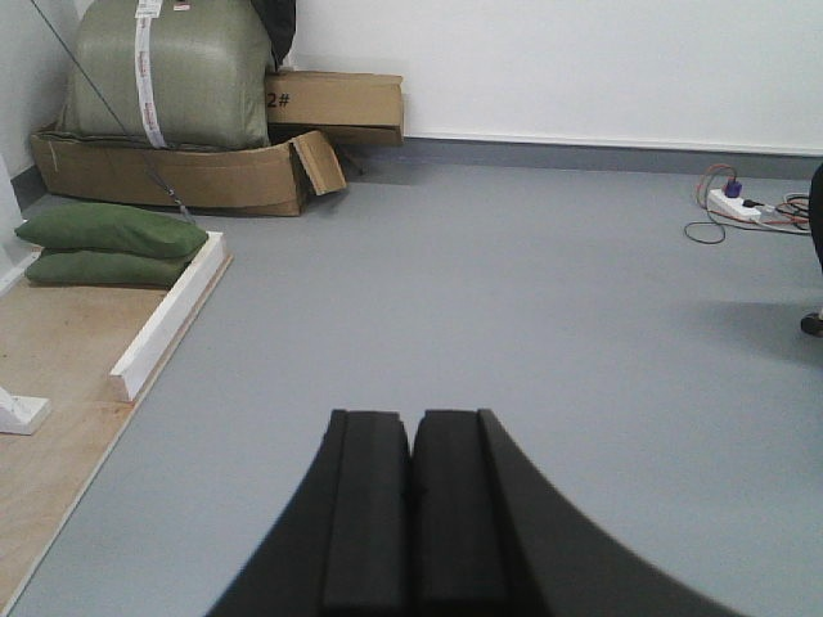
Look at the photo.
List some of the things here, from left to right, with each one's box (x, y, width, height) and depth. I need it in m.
wooden platform: [0, 234, 230, 382], 1.543 m
green fabric sandbag: [15, 202, 193, 56], 1.732 m
green fabric sandbag: [24, 249, 170, 39], 1.763 m
open cardboard box: [31, 129, 315, 87], 2.124 m
green fabric sandbag: [57, 0, 216, 149], 1.986 m
open cardboard box: [266, 71, 138, 74], 2.261 m
white power strip: [707, 189, 54, 32], 2.336 m
black caster wheel: [800, 312, 23, 25], 1.682 m

